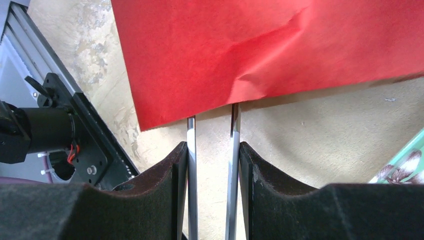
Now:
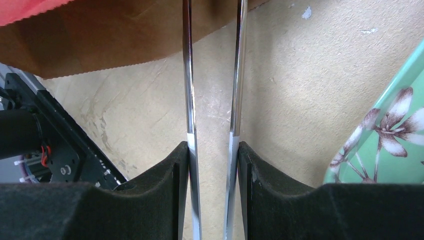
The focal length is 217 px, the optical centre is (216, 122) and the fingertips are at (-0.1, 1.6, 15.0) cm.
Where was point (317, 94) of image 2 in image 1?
[340, 142]
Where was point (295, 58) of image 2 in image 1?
[325, 109]
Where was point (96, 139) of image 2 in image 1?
[126, 146]
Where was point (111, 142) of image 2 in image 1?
[140, 151]
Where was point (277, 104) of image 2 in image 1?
[305, 144]
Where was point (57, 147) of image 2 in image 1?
[86, 147]
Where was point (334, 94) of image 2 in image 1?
[355, 144]
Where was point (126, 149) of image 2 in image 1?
[154, 159]
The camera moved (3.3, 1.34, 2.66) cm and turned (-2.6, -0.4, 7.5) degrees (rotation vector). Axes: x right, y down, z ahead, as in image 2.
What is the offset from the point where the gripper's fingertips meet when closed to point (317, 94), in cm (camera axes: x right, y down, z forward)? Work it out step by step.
Match in image 1: (340, 142)
Lens distortion: small
Without the rotation = (340, 142) rotated by (2.6, 0.4, -7.5) degrees = (343, 116)
Parallax in x = 343 - 317 = 26 px
Pixels from centre = 343 - 216 = 127 px
Depth = (focal length * move right - pixels from centre * move ahead) / parallax = (217 * 3.3 - 127 * 2.66) / 26 = (716.1 - 337.82) / 26 = 378.28 / 26 = 14.5 cm
Right of the camera ~ 6.9 cm
Down from the camera ~ -1.9 cm
Offset = (right, down, depth) - fingertips = (6.9, -1.9, 14.5) - (-0.1, 1.6, 15.0) = (7.0, -3.5, -0.5) cm
Would closing now pinch that exact spot? no
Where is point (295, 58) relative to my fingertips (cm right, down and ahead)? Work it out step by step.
Match in image 1: (325, 109)
Lens distortion: small
Without the rotation = (325, 109) rotated by (2.6, 0.4, -7.5) degrees = (324, 85)
Parallax in x = 324 - 295 = 29 px
Pixels from centre = 324 - 216 = 108 px
Depth = (focal length * move right - pixels from centre * move ahead) / parallax = (217 * 3.3 - 108 * 2.66) / 29 = (716.1 - 287.28) / 29 = 428.82 / 29 = 14.8 cm
Right of the camera = (x - centre x) * depth / focal length = (295 - 216) * 14.8 / 217 = 5.4 cm
Down from the camera = (y - centre y) * depth / focal length = (58 - 122) * 14.8 / 217 = -4.4 cm
Offset = (right, down, depth) - fingertips = (5.4, -4.4, 14.8) - (-0.1, 1.6, 15.0) = (5.5, -6.0, -0.2) cm
Would closing now pinch that exact spot? no
